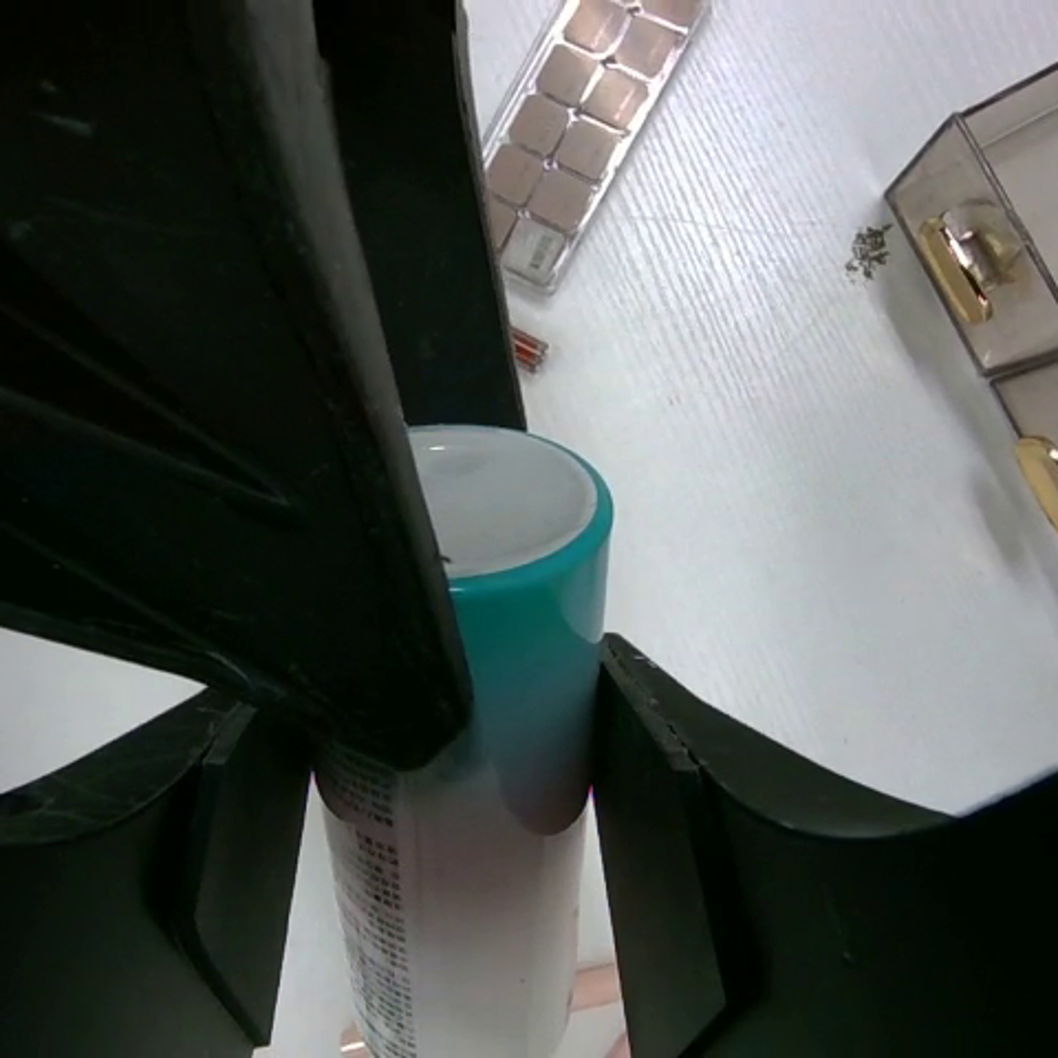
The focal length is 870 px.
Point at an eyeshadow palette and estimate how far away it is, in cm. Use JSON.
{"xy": [596, 76], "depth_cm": 32.4}
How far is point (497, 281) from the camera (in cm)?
14.7
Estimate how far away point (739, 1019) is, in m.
0.07
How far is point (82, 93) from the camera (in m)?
0.06
